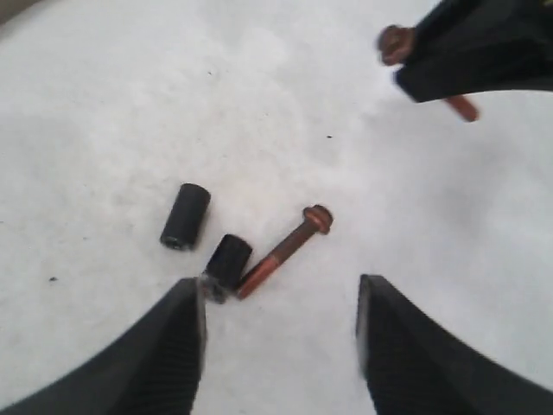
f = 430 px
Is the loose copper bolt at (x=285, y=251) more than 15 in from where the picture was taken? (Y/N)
N
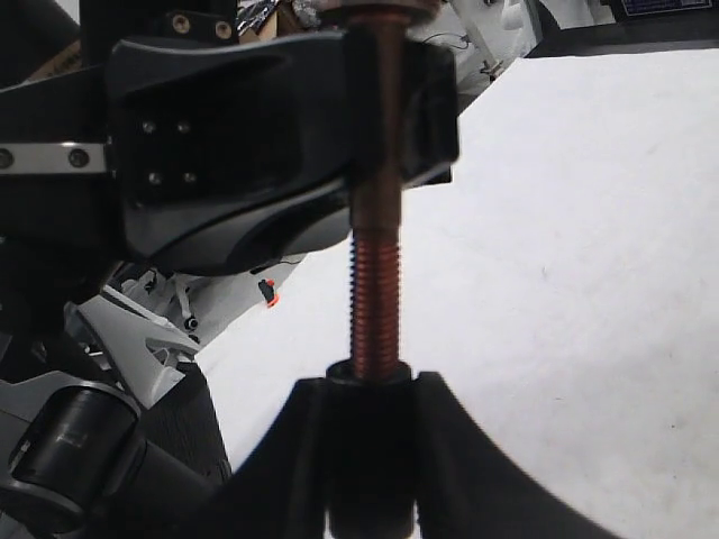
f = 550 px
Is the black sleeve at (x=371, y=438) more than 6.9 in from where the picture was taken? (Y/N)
N
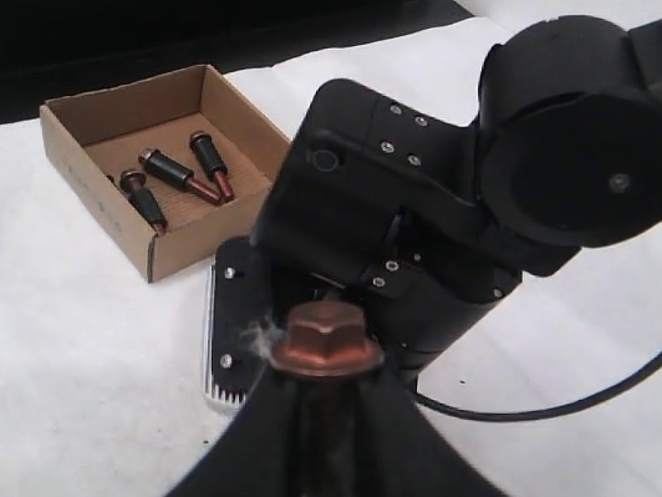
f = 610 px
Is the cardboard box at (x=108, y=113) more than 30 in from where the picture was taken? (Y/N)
N
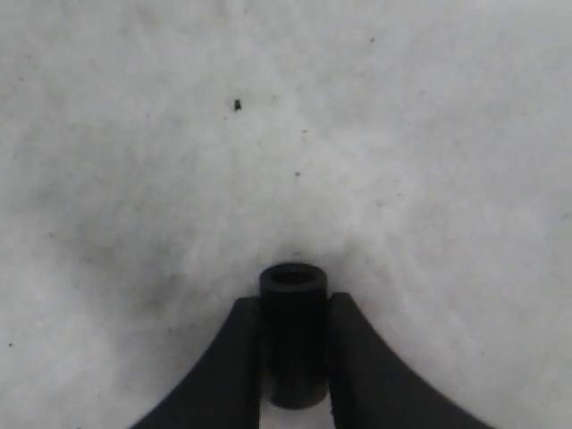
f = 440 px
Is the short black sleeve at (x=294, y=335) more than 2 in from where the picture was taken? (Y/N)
Y
